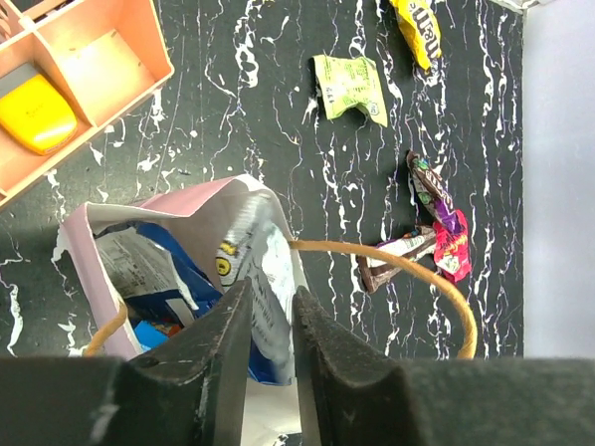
How much further along its pointing direction must the tool tip go to reach the level of the packet near 349,82?
=> 0.347 m
Determine the left-right offset of the packet near 349,82 from the fingertips.
=> Right by 0.085 m
